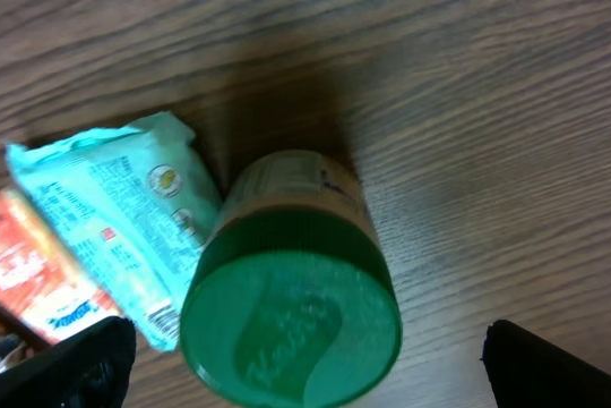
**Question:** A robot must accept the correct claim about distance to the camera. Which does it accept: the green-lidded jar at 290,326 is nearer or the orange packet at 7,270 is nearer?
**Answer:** the green-lidded jar is nearer

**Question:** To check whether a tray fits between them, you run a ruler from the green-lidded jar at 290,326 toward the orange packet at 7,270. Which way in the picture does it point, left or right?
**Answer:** left

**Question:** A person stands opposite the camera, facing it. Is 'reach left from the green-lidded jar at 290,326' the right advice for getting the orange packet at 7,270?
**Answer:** no

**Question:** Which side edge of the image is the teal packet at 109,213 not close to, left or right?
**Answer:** right

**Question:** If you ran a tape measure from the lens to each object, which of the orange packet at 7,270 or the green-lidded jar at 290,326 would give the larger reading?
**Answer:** the orange packet

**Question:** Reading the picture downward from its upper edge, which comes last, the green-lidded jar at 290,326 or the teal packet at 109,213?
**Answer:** the green-lidded jar

